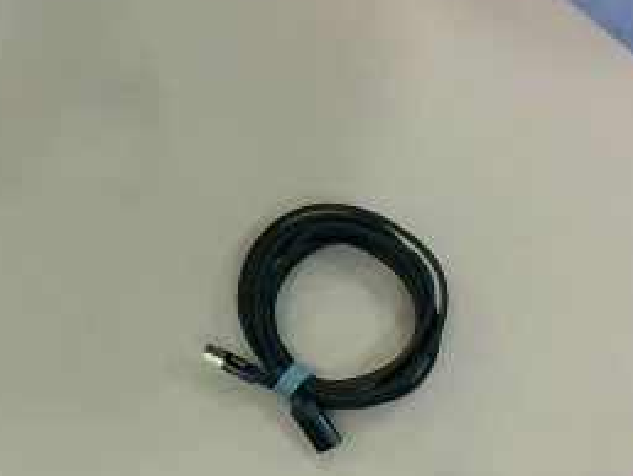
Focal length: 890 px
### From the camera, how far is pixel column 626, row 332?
56.4 centimetres, roughly.

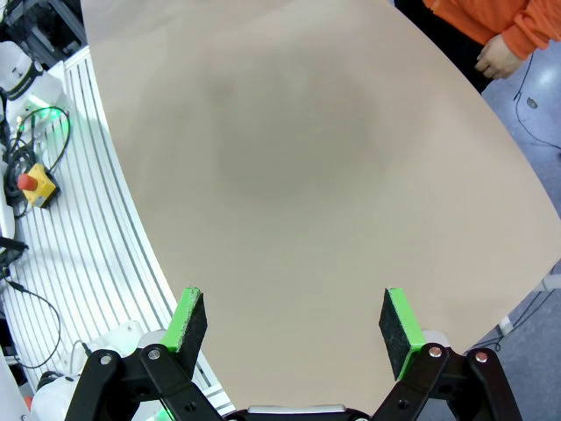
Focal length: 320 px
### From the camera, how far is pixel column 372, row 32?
50.5 centimetres, roughly.

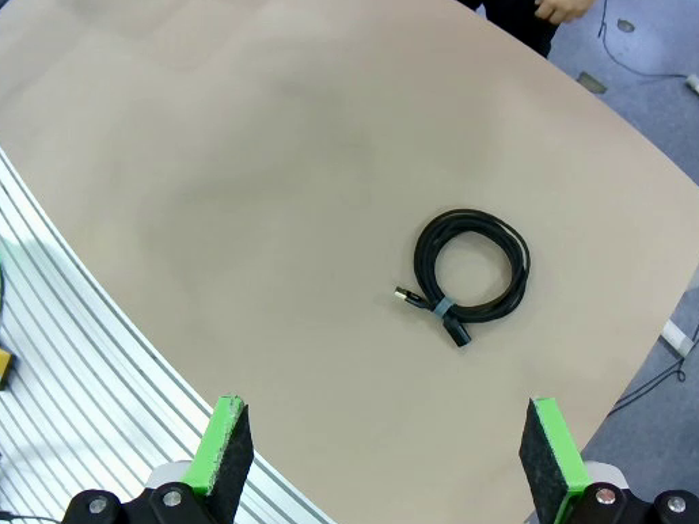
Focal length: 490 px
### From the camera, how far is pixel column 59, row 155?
60.0 centimetres, roughly.

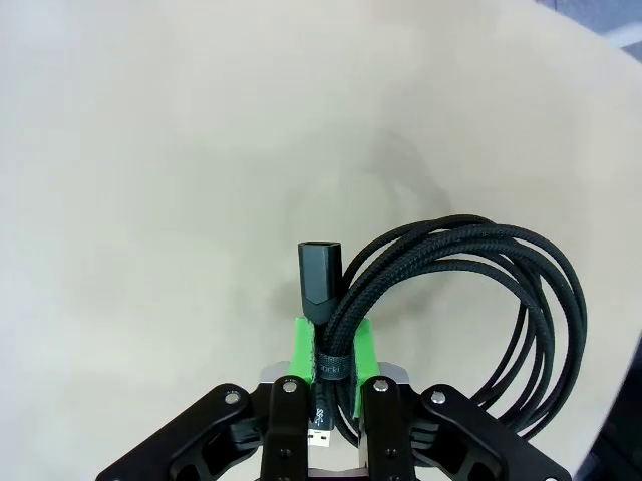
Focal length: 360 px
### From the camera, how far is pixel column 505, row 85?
20.0 centimetres, roughly.

